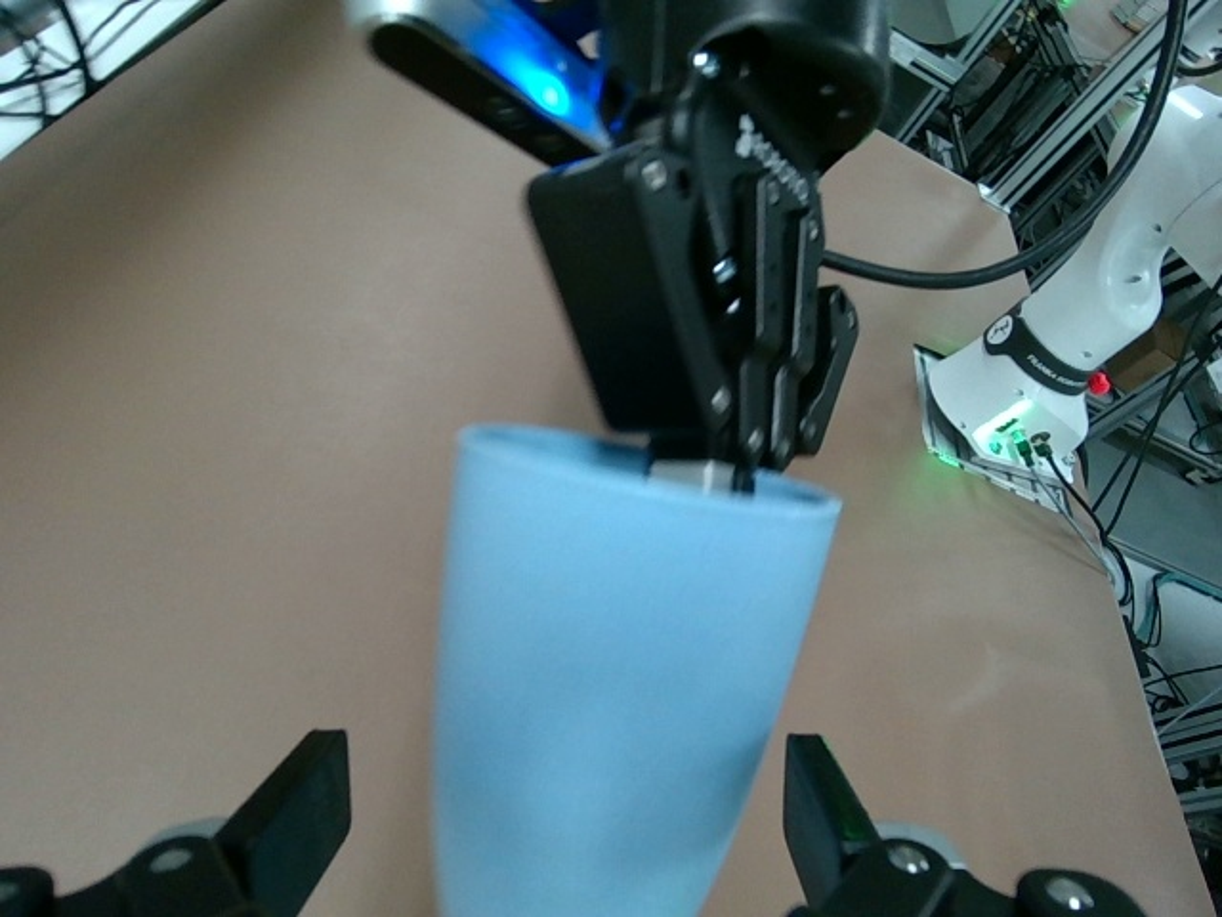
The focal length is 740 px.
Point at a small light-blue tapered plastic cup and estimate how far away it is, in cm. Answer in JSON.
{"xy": [625, 612], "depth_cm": 15.2}
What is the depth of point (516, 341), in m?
0.713
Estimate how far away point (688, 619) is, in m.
0.153
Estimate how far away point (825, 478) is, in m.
0.783
